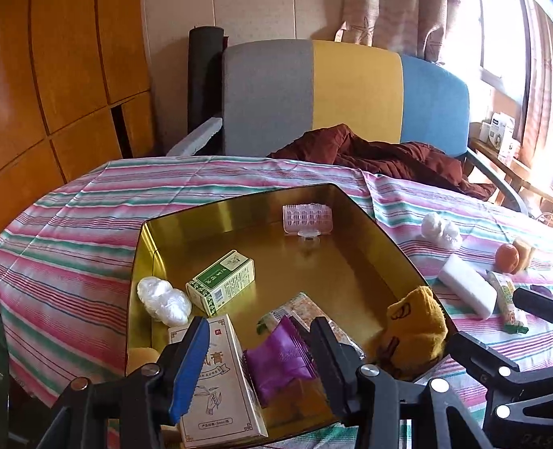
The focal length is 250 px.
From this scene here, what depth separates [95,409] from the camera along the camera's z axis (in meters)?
0.05

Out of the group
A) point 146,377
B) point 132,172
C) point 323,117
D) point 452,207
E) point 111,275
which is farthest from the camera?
point 323,117

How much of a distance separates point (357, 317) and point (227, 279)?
0.466 feet

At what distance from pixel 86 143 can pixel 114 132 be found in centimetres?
19.1

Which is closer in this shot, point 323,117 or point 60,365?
point 60,365

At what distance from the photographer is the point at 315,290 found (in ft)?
0.88

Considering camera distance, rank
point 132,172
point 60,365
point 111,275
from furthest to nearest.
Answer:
point 132,172 > point 111,275 > point 60,365

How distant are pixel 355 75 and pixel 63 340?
1147 mm

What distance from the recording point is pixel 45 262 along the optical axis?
0.983ft

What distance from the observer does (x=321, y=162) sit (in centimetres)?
61.1

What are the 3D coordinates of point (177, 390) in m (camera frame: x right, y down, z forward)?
(-0.032, 0.053, 0.063)

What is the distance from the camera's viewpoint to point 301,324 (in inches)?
8.00

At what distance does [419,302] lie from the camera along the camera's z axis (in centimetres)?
17.6

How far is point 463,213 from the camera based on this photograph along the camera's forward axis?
0.42 meters

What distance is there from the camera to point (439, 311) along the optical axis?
0.554 feet

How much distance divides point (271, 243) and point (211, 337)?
179mm

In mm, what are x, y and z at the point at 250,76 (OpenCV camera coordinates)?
(-97, -625, 907)

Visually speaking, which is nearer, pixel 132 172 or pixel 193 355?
pixel 193 355

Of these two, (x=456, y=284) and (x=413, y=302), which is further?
(x=456, y=284)

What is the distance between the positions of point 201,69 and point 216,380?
1204 mm

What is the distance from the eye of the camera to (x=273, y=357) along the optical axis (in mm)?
163

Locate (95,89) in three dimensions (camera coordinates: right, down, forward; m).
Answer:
(-0.737, -0.607, 0.729)

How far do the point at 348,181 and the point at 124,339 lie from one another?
0.45 m
